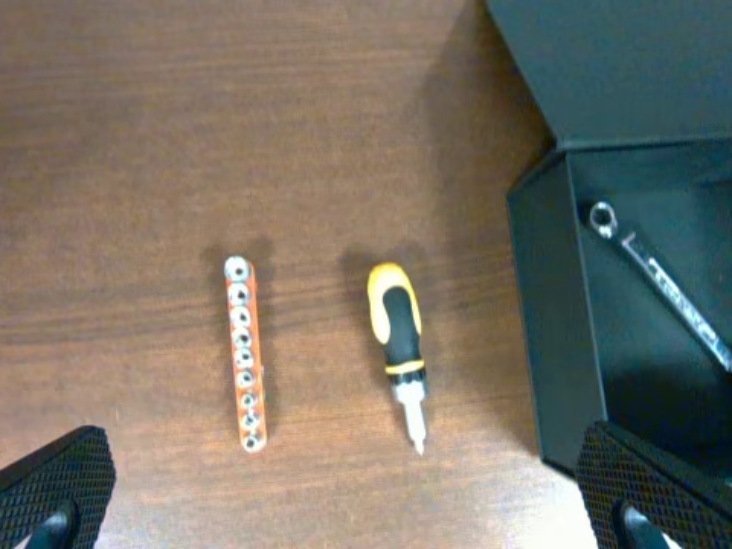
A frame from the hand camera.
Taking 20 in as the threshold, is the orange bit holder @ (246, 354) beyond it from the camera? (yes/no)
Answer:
no
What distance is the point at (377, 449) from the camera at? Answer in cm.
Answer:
The depth is 31.8 cm.
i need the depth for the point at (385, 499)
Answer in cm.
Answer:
Looks like 31.4 cm.
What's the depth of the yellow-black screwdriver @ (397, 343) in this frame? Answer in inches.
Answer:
Around 11.9 in.
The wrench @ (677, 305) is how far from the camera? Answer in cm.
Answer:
About 33.5 cm from the camera.
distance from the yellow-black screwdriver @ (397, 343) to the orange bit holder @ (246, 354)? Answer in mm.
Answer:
94 mm
